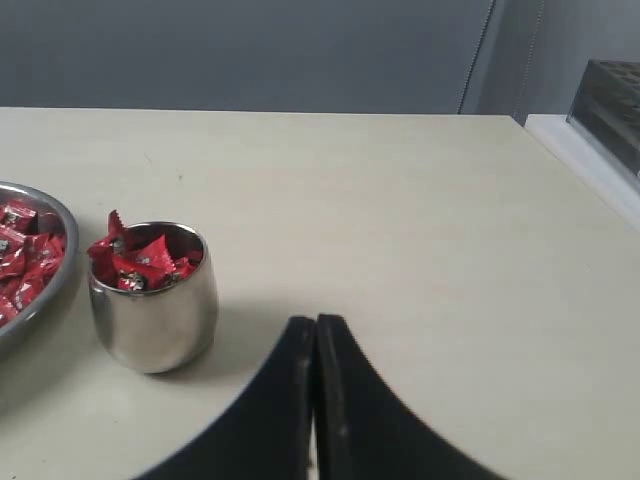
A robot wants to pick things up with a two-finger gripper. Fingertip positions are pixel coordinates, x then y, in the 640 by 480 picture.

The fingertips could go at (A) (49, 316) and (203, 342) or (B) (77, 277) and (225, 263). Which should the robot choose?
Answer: B

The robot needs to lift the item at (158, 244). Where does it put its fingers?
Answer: [[70, 294], [228, 265]]

